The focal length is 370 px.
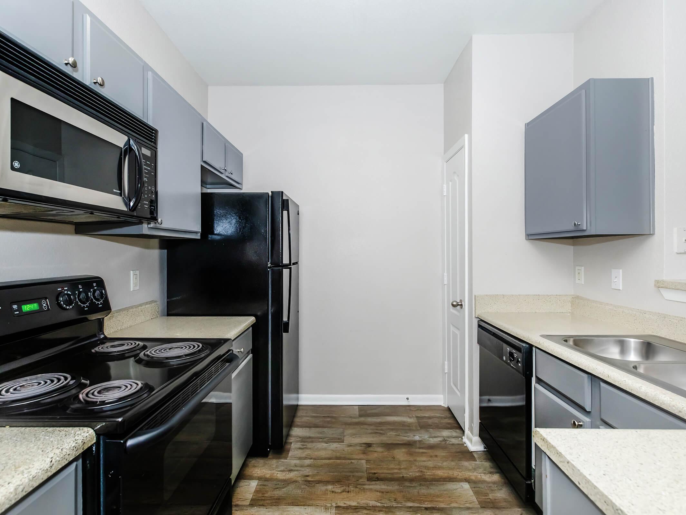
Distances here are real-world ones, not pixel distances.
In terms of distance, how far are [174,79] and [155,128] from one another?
45.8 inches

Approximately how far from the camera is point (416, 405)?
3158 mm

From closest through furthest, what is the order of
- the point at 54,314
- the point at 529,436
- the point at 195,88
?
the point at 54,314
the point at 529,436
the point at 195,88

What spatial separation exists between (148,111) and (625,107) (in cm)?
226

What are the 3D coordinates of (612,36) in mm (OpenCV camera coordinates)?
(1507, -1234, 2085)

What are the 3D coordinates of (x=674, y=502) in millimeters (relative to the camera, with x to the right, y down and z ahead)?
(490, 362, 552)

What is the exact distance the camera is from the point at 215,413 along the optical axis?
148cm

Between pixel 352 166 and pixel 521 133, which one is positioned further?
pixel 352 166

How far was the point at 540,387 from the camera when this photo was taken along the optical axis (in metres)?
1.69

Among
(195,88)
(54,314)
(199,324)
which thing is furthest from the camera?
(195,88)

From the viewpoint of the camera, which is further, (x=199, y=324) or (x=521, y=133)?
(x=521, y=133)

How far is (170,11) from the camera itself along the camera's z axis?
2190 mm

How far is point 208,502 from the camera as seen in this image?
1.41 m

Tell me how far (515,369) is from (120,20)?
106 inches

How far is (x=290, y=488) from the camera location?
204 centimetres

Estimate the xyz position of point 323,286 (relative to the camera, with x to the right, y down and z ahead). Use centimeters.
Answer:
(-17, 25, 318)

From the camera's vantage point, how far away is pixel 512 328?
6.32ft

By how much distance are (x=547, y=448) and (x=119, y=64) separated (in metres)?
1.86

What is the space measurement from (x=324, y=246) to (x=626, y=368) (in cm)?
227

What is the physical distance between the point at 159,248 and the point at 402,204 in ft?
6.28

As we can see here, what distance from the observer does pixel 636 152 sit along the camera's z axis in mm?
1831

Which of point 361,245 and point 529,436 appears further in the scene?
point 361,245

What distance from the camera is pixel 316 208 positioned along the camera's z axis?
10.5 feet
